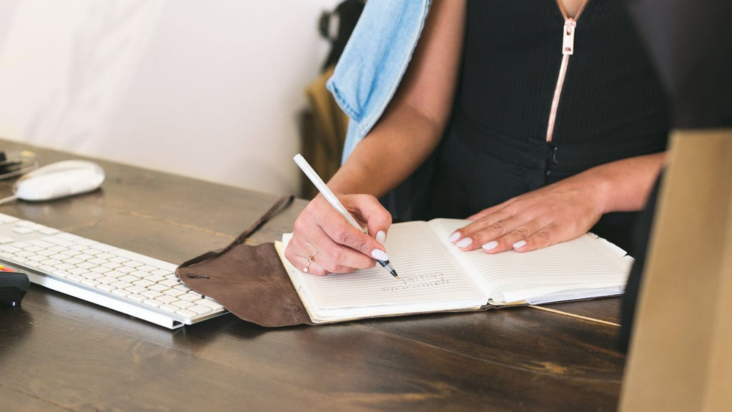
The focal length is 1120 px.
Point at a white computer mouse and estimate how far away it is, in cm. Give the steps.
Pixel: (59, 180)
Edges: (12, 189), (103, 172)
Span in pixels = √((103 − 12)² + (189 − 172)²) = 93 px
True span ≈ 9.8 cm
Depth = focal length × true span ÷ span in pixels = 1120 × 9.8 ÷ 93 = 118.0 cm
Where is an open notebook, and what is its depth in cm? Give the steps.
Pixel: (460, 277)
Edges: (296, 286), (630, 265)
Span in pixels = √((630 − 296)² + (286 − 265)²) = 335 px
True span ≈ 28.1 cm
Depth = focal length × true span ÷ span in pixels = 1120 × 28.1 ÷ 335 = 93.9 cm
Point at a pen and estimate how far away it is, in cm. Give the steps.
Pixel: (335, 202)
Edges: (296, 154), (398, 277)
Span in pixels = √((398 − 296)² + (277 − 154)²) = 160 px
True span ≈ 13.8 cm
Depth = focal length × true span ÷ span in pixels = 1120 × 13.8 ÷ 160 = 96.6 cm
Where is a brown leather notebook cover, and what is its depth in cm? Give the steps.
Pixel: (247, 280)
Edges: (202, 254), (312, 323)
Span in pixels = √((312 − 202)² + (323 − 254)²) = 130 px
True span ≈ 10.8 cm
Depth = focal length × true span ÷ span in pixels = 1120 × 10.8 ÷ 130 = 93.0 cm
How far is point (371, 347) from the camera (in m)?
0.850
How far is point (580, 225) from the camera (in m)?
1.044
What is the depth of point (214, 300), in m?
0.897
